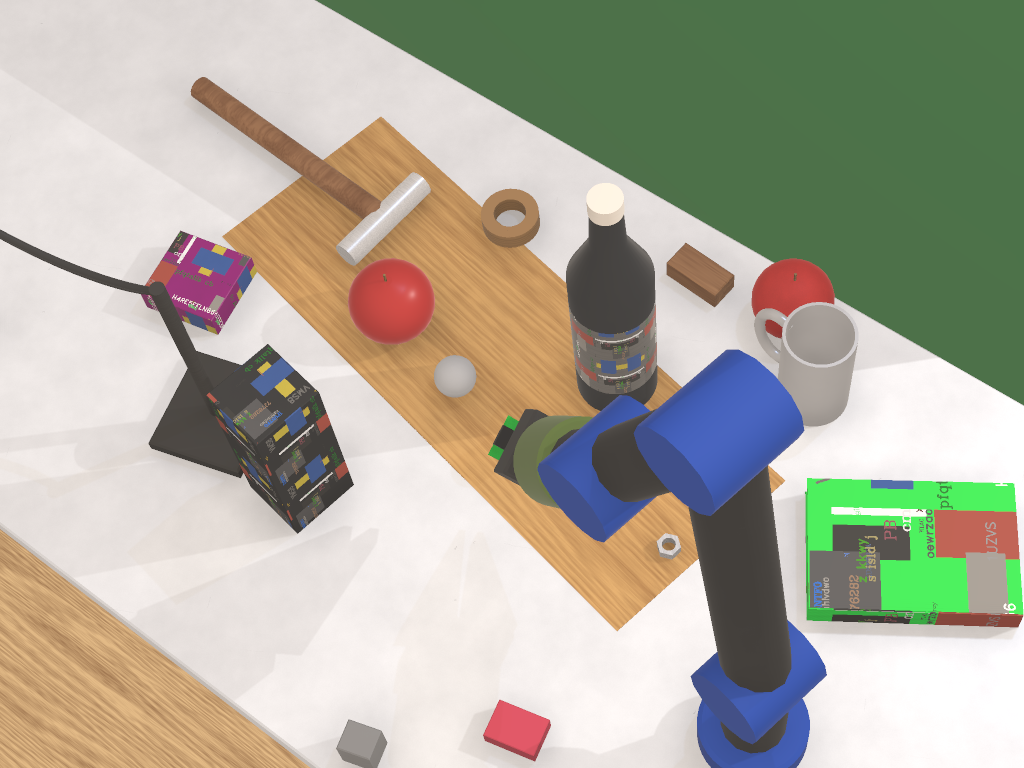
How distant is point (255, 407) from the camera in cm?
150.7

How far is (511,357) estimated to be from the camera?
171.9 cm

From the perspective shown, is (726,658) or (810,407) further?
(810,407)

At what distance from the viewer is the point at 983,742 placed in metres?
1.51

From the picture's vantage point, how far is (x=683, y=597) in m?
1.59

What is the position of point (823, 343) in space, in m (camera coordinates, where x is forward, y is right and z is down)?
(1.647, 0.284, -0.037)

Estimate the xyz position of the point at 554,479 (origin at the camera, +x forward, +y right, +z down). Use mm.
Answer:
(1249, 29, 66)

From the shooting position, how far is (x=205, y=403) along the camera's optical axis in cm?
168.1

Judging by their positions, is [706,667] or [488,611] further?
[488,611]

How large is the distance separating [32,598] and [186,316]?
0.92m

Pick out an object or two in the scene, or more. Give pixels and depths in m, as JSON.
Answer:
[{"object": "mug", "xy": [814, 344], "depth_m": 1.652}, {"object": "nut", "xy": [668, 539], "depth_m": 1.611}]

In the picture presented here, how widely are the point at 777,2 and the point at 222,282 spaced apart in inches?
26.14

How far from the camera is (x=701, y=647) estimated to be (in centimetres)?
156.7

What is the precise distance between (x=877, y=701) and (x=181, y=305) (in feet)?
2.46

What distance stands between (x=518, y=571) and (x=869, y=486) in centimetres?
32.0

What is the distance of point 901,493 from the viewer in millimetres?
1589

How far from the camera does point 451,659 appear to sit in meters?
1.58

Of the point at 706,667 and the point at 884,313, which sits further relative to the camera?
the point at 884,313
